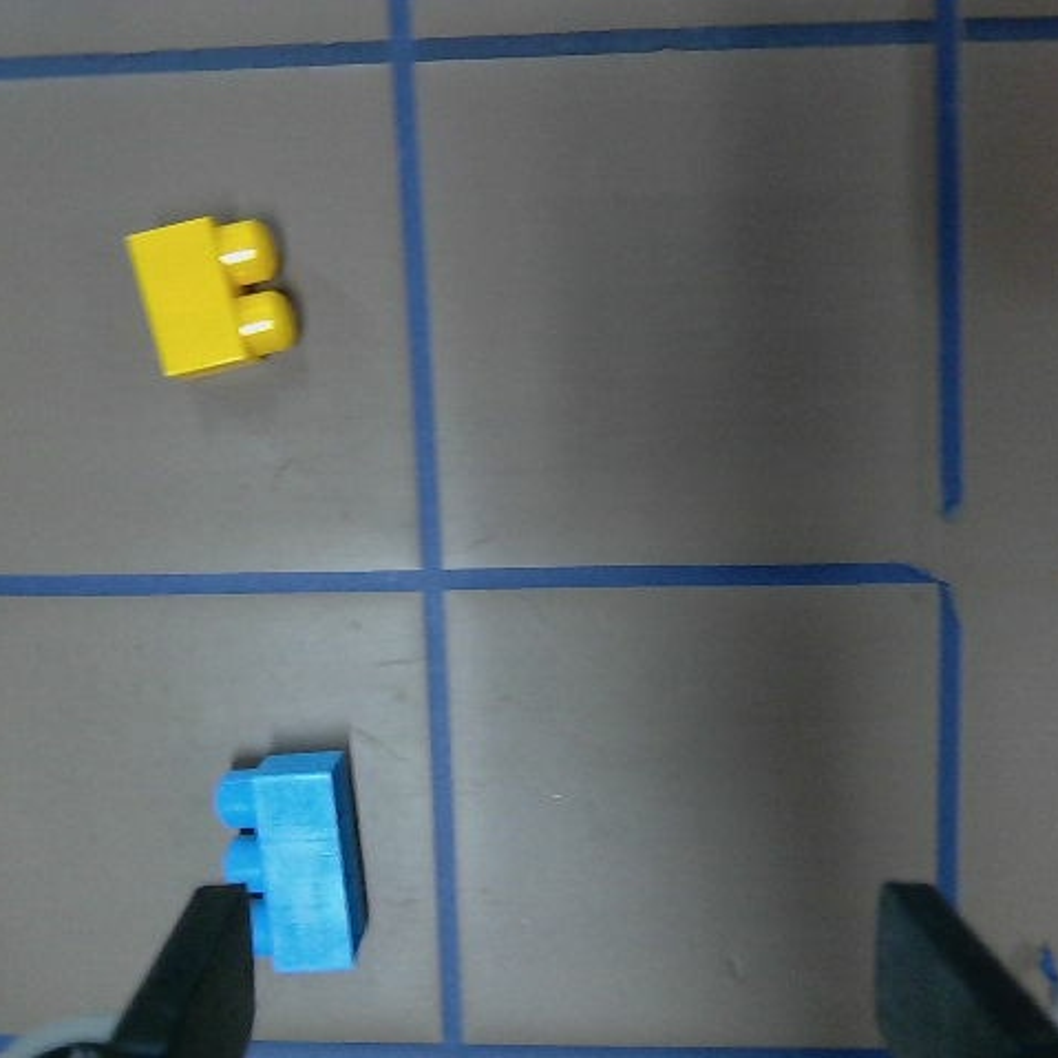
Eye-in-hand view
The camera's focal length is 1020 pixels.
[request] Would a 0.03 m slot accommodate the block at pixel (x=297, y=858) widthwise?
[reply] No.
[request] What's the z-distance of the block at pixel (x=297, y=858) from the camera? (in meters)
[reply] Roughly 0.467 m.
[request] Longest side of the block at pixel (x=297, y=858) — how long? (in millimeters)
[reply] Roughly 99 mm.
